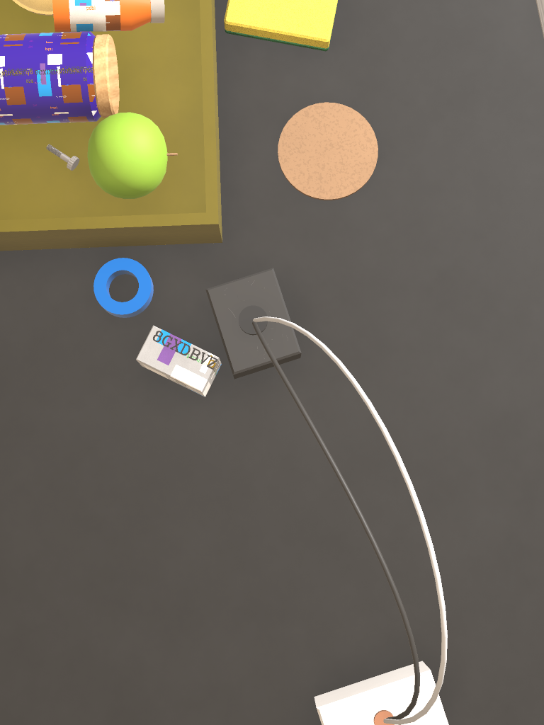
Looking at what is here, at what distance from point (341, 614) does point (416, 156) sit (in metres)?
0.461

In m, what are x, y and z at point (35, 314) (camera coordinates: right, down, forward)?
(-0.235, -0.047, 1.099)

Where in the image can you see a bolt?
[69,160]

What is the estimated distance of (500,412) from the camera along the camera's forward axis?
1.085m

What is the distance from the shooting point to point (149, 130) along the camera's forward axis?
104.6 centimetres

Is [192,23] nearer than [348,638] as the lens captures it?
No

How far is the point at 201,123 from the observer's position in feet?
3.674

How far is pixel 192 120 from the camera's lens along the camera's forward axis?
1.120 metres

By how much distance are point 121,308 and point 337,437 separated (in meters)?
0.246

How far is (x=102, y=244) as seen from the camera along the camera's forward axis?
3.598 feet

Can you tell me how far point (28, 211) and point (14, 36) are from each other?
0.168 m

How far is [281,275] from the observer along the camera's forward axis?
1103 mm

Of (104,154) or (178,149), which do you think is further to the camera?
(178,149)

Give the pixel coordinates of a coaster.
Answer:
(327, 151)

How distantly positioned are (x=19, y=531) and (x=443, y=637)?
0.456 m

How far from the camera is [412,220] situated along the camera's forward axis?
3.641 ft

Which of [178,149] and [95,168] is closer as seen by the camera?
[95,168]

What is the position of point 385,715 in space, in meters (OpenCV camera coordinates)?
(0.101, 0.314, 0.986)

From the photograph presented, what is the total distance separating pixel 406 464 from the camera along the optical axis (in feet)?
3.540
